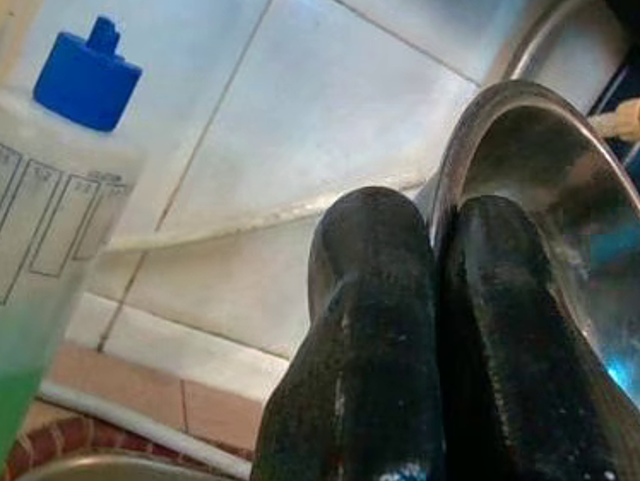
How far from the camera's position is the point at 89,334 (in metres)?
0.456

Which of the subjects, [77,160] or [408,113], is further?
[408,113]

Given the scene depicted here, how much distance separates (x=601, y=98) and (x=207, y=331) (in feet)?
1.072

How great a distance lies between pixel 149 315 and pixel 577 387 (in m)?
0.424

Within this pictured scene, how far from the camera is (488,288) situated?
7.5 centimetres

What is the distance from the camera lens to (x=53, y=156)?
23.2 cm

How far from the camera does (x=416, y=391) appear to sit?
6.2 centimetres

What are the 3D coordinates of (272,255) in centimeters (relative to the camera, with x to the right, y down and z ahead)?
(-3.1, 1.0, 47.2)

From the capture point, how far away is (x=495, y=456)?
60 mm

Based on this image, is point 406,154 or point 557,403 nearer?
point 557,403

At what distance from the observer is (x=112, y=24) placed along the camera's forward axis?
24.7cm

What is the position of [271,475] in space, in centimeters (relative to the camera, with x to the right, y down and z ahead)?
(-0.4, 2.0, 6.1)

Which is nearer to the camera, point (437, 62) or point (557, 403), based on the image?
point (557, 403)

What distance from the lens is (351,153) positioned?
460mm

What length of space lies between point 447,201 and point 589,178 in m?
0.112

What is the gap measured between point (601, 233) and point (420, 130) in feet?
0.885

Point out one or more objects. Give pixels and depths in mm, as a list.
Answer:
- bottle cap (91,77): 241 mm

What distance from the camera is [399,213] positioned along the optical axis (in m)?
0.096
